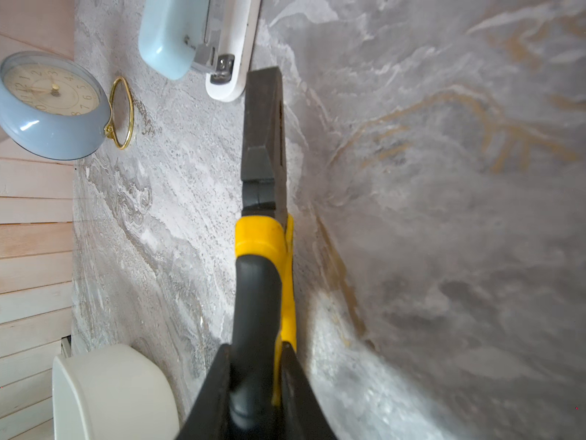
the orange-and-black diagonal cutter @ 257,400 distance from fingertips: 1.1 in
